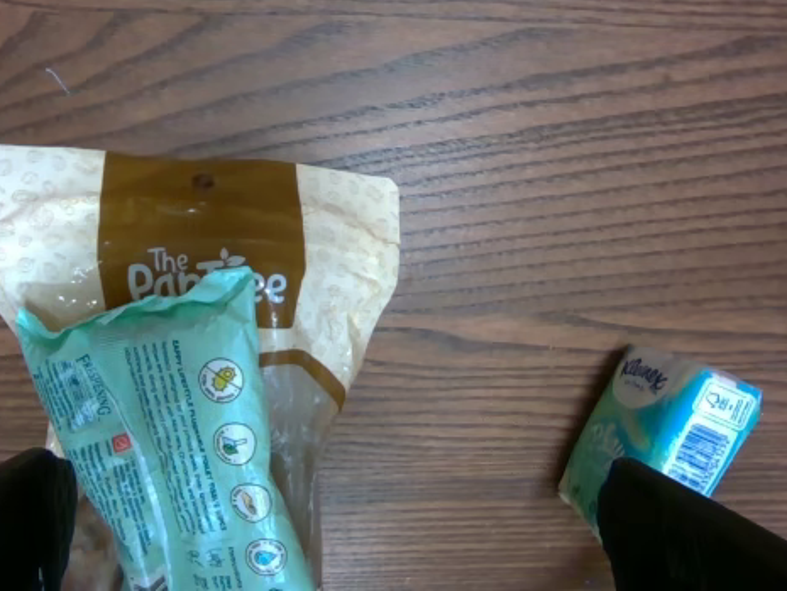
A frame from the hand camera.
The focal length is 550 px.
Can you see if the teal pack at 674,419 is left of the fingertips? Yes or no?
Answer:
no
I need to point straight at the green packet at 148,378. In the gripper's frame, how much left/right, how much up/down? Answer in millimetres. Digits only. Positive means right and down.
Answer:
[-52, 21]
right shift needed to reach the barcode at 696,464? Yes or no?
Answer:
yes
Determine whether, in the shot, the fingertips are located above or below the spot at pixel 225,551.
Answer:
above
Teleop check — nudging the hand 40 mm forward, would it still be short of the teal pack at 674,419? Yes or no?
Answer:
yes
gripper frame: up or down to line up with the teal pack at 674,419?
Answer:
down
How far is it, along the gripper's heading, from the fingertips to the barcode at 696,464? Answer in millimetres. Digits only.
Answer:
74
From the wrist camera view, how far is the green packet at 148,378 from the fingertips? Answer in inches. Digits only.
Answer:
3.2
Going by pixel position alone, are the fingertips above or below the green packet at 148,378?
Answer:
below
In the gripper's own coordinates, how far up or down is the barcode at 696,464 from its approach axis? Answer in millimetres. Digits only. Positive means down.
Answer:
67
